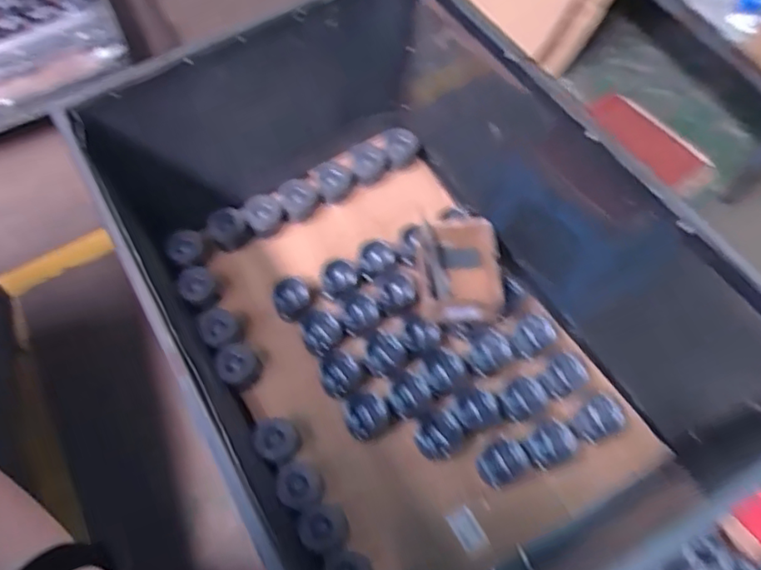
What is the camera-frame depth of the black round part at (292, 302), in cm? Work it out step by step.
Opposite edges: (292, 276), (292, 322)
Real size parallel to the image plane ≈ 10.7 cm
Apparent size = 322 - 276 = 46 px
Focal length ≈ 580 px
Depth = focal length × real size / apparent size = 580 × 10.7 / 46 = 134.9 cm
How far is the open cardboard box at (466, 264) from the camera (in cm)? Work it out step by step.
Opposite edges: (460, 218), (460, 323)
Real size parallel to the image plane ≈ 23.0 cm
Apparent size = 323 - 218 = 105 px
Depth = focal length × real size / apparent size = 580 × 23.0 / 105 = 127.0 cm
